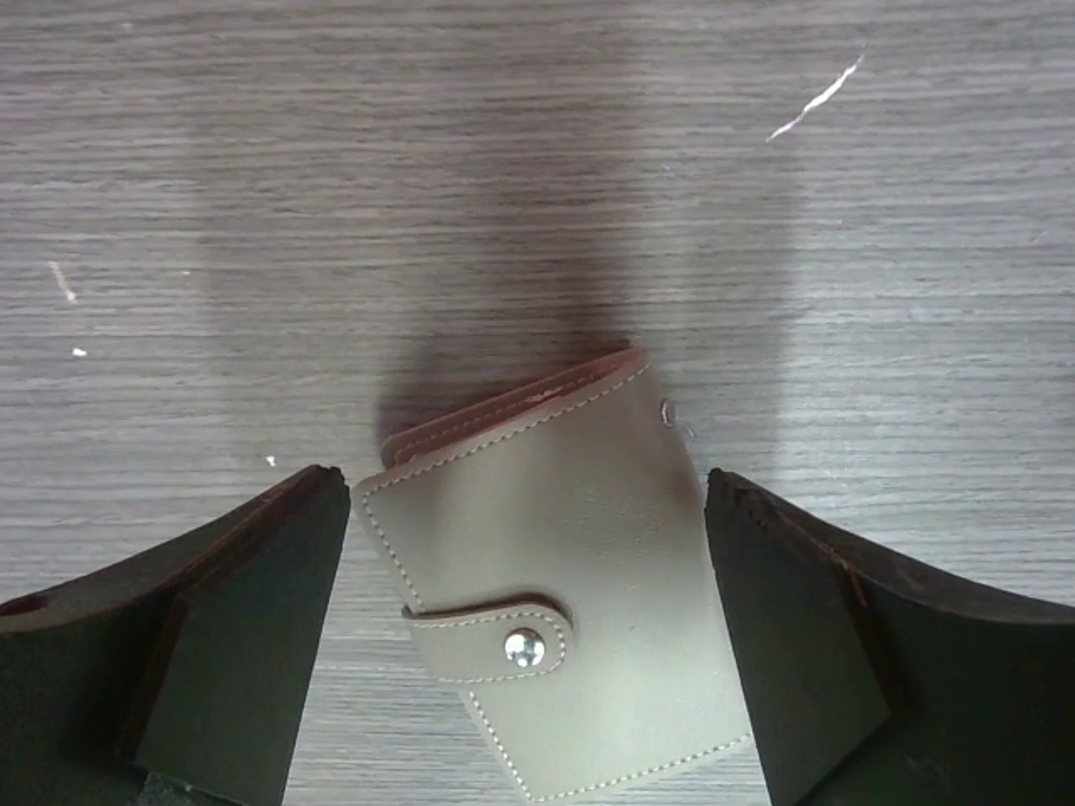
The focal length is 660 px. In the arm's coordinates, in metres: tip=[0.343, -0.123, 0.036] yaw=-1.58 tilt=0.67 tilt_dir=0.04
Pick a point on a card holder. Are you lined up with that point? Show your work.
Card holder: at (534, 528)
Spot straight below the gripper: (524, 483)
Offset right in the picture ≈ 0.002 m
Offset up in the picture ≈ -0.011 m
Picture right, in the arm's axes = (cos(yaw), sin(yaw)) = (cos(-1.58), sin(-1.58)) = (-0.009, -1.000)
Picture up, in the arm's axes = (-sin(yaw), cos(yaw)) = (1.000, -0.009)
Move = offset right × picture right + offset up × picture up = 0.002 × (-0.009, -1.000) + (-0.011) × (1.000, -0.009) = (-0.011, -0.002) m
Goal = tip + move = (0.343, -0.123) + (-0.011, -0.002) = (0.332, -0.125) m
Distance to move = √((-0.011)² + (-0.002)²) = 0.011 m
Lined up (within 0.02 m)? 0.011 < 0.02, so yes
